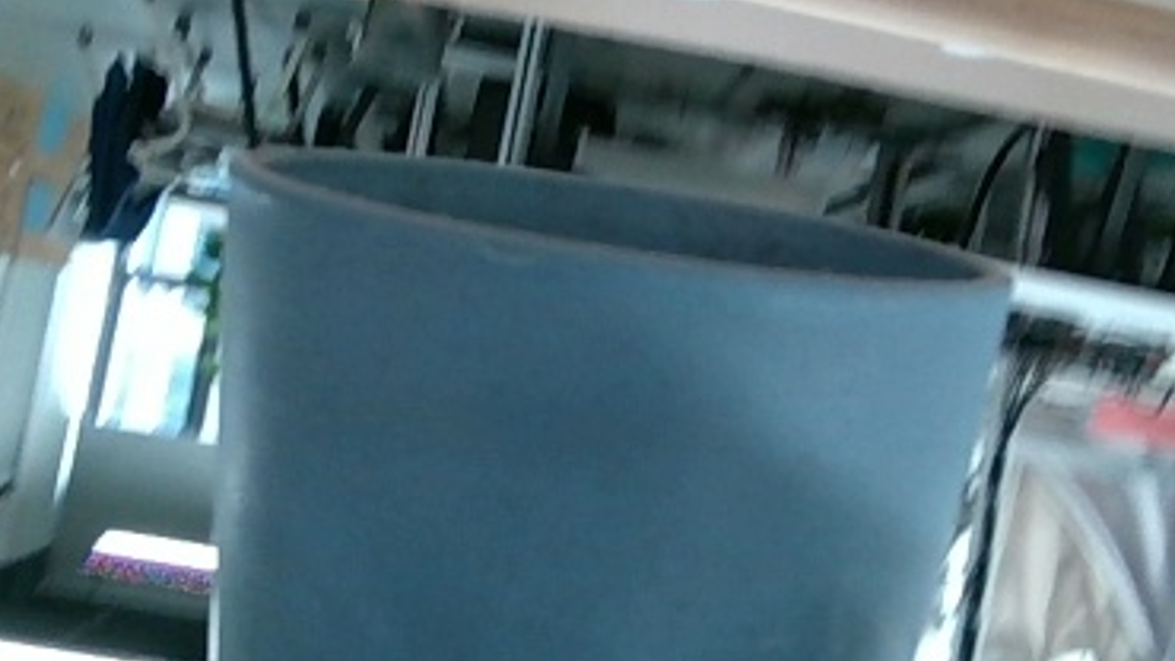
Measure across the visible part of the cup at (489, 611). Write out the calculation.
Physical span ≈ 6.7 cm
Endpoints: (214, 598), (922, 632)
Span in the image = √((922 − 214)² + (632 − 598)²) = 709 px
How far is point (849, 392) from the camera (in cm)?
9.9
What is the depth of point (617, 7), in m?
0.824
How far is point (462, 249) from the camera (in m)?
0.091
